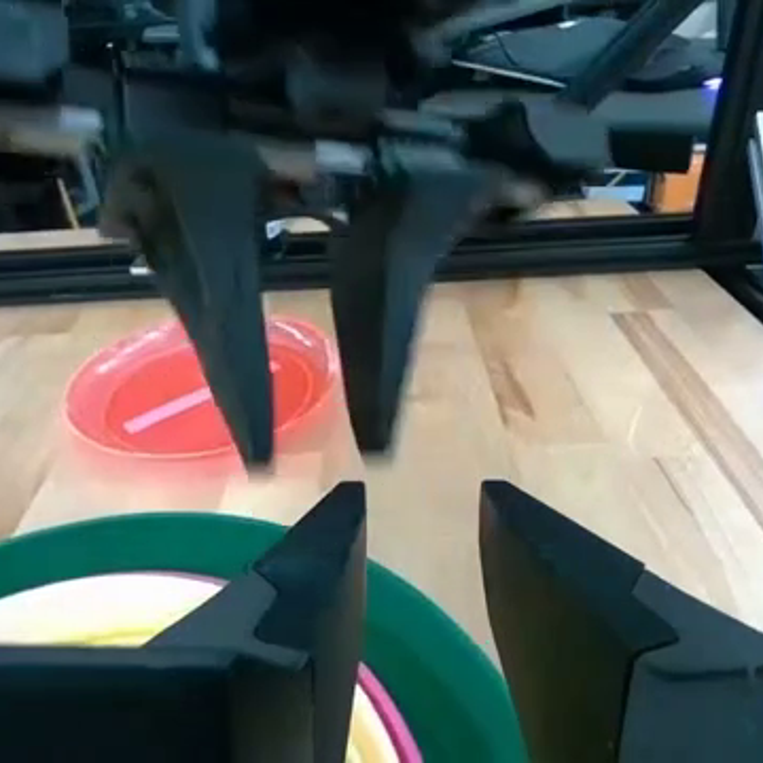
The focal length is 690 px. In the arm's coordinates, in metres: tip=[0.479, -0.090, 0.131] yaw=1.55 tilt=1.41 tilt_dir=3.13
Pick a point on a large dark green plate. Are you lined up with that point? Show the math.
Large dark green plate: at (427, 660)
Spot straight below the gripper: below the image
Offset right in the image: about 0.008 m
Offset up in the image: about 0.061 m
Image right, in the arm's axes = (cos(yaw), sin(yaw)) = (cos(1.55), sin(1.55)) = (0.021, 1.000)
Image up, in the arm's axes = (-sin(yaw), cos(yaw)) = (-1.000, 0.021)
Move = offset right * image right + offset up * image up = 0.008 * (0.021, 1.000) + 0.061 * (-1.000, 0.021) = (-0.061, 0.009) m
Goal = tip + move = (0.479, -0.090) + (-0.061, 0.009) = (0.418, -0.081) m
Distance to move = sqrt((-0.061)^2 + 0.009^2) = 0.062 m
Lined up (within 0.02 m)? 0.062 >= 0.02, so no
